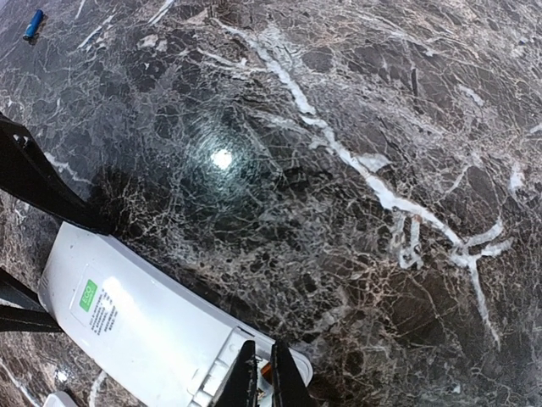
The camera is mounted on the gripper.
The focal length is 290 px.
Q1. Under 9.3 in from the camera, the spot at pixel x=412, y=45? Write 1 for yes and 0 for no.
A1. 1

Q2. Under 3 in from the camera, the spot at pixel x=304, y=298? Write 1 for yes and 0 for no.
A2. 0

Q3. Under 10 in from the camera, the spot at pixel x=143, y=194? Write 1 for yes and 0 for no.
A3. 1

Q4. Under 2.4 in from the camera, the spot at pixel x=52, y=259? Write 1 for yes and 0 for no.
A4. 0

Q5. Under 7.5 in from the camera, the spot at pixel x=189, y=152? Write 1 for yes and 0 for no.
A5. 1

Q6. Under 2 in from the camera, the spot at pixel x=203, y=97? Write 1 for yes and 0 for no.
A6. 0

